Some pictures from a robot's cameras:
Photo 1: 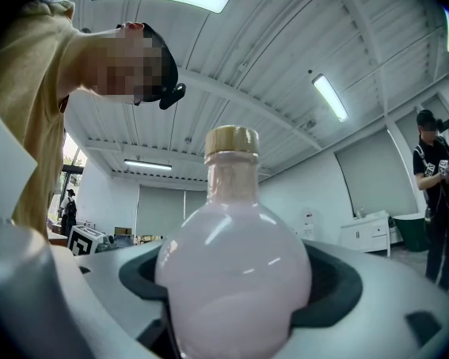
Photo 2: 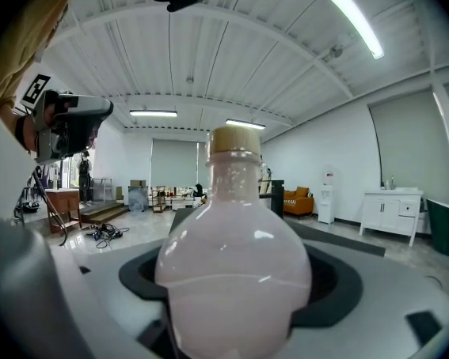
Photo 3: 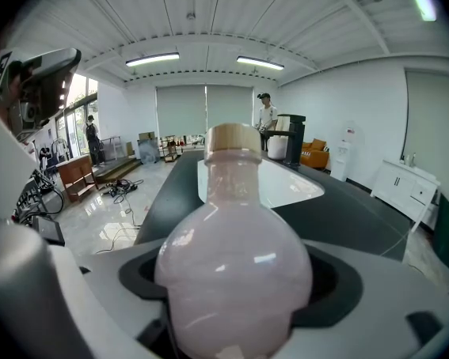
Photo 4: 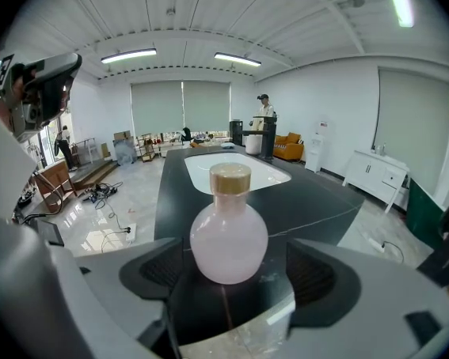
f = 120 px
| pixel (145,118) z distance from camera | 3.28 meters |
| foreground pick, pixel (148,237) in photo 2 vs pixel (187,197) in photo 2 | Pixel (148,237) in photo 2 |
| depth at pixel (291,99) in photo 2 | 2.15 meters |
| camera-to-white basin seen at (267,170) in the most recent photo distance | 0.39 meters |
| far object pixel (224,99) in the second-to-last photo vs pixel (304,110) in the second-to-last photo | Pixel (224,99) in the second-to-last photo |
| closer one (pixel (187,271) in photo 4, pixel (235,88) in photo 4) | Pixel (187,271) in photo 4 |
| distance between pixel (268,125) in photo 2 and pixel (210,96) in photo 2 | 2.24 meters |
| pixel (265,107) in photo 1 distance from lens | 1.57 meters |
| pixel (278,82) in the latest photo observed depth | 2.79 meters |
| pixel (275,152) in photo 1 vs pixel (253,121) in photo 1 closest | Pixel (253,121) in photo 1 |
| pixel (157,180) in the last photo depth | 2.14 meters |
